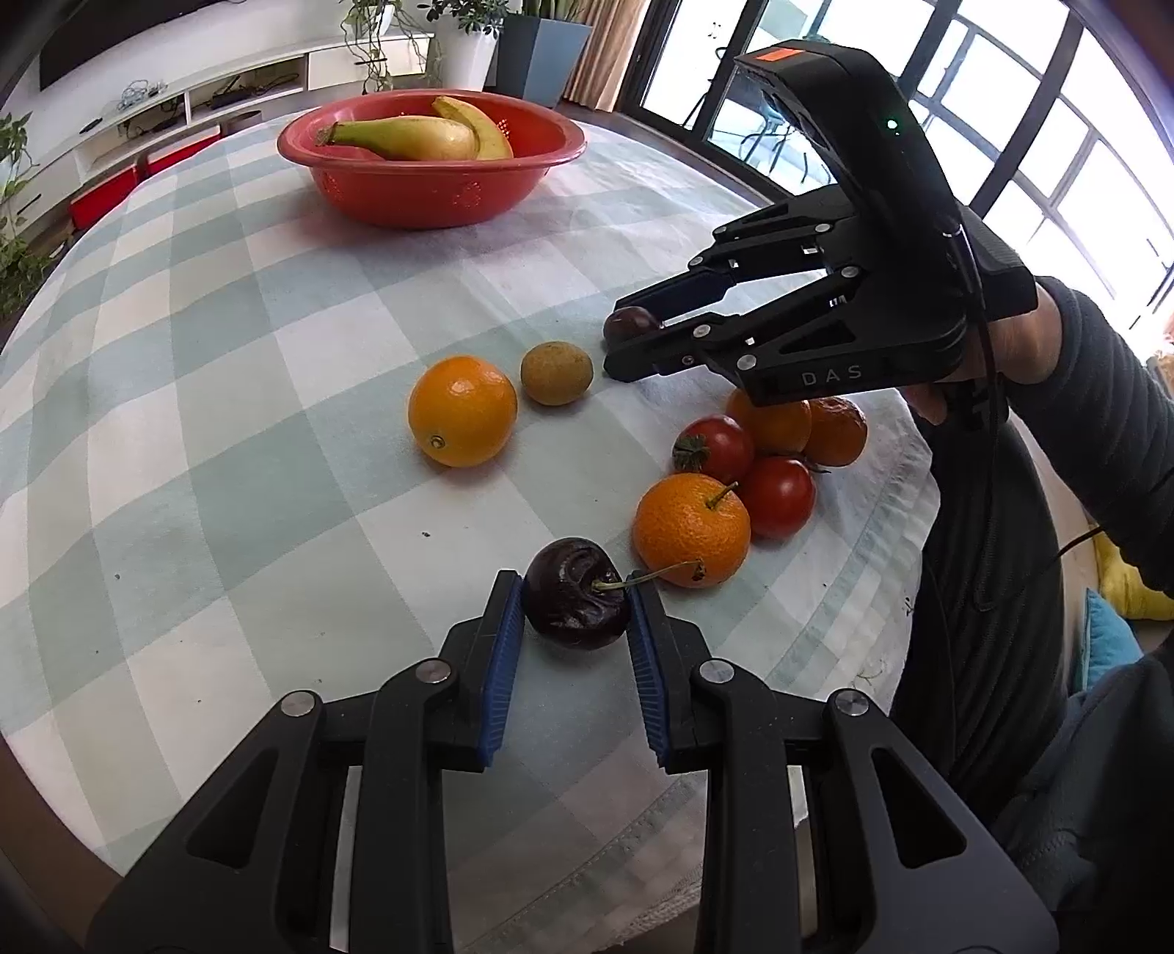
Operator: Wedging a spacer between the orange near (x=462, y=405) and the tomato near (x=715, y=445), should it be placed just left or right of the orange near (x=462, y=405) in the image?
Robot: right
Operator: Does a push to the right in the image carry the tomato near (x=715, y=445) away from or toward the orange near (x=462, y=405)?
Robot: away from
